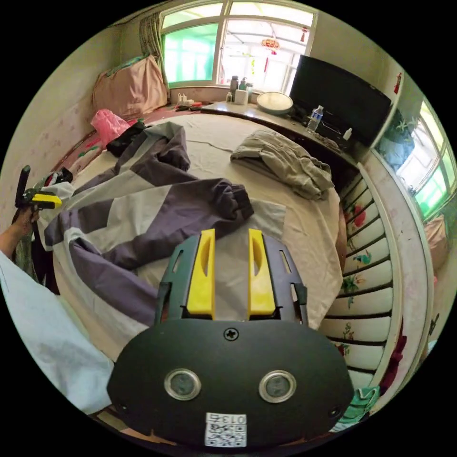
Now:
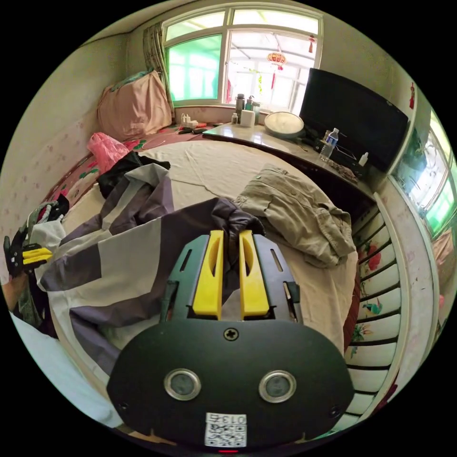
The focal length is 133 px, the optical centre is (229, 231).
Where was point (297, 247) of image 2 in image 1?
[285, 180]
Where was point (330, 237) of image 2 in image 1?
[311, 174]
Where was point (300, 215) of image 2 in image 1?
[287, 159]
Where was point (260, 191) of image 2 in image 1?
[254, 143]
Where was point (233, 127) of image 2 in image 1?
[228, 104]
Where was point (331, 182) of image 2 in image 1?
[316, 150]
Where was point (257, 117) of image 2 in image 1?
[250, 96]
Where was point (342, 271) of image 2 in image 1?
[326, 205]
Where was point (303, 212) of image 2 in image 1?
[288, 157]
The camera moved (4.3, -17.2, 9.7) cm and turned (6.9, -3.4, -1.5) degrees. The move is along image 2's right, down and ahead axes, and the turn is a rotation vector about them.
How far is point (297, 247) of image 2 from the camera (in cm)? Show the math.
Match in image 1: (285, 180)
Lens distortion: too large to triangulate
Depth ≈ 35.0 cm
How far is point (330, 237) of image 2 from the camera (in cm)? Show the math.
Match in image 1: (311, 174)
Lens distortion: too large to triangulate
Depth ≈ 32.6 cm
